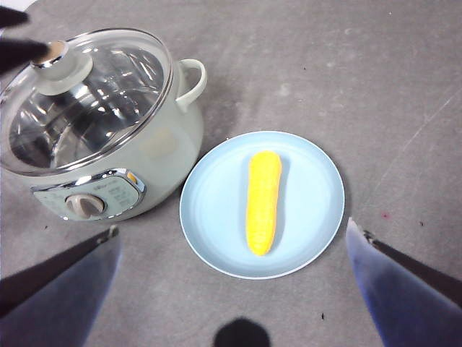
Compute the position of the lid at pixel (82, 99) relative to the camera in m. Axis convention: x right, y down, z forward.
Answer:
[-0.224, -0.106, 0.475]
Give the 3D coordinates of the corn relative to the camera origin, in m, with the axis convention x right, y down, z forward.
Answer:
[0.035, -0.007, 0.399]
